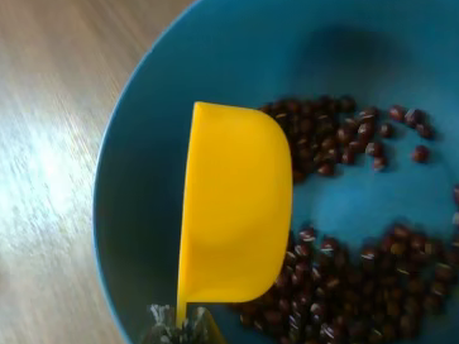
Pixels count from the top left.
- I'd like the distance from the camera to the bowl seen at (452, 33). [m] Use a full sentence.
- From where the picture was taken, the bowl seen at (452, 33) is about 0.152 metres away.
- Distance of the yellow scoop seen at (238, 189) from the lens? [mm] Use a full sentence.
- The yellow scoop seen at (238, 189) sits 106 millimetres from the camera.
